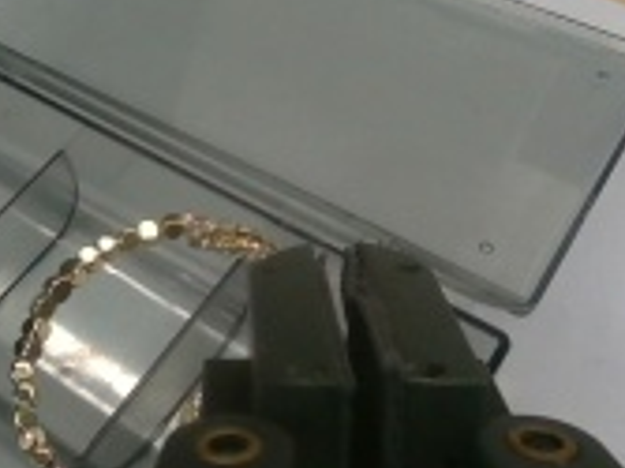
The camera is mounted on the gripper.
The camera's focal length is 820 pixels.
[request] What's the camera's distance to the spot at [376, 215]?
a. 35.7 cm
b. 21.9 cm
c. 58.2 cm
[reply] b.
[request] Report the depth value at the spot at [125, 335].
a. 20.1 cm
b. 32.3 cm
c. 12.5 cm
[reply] a.
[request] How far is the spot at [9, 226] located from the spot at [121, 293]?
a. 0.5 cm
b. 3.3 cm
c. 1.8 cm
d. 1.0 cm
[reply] b.
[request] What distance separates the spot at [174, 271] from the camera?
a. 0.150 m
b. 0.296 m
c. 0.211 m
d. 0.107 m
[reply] c.
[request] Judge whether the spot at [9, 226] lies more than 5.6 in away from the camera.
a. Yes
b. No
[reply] a.
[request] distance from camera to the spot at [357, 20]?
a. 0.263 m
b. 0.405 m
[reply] a.
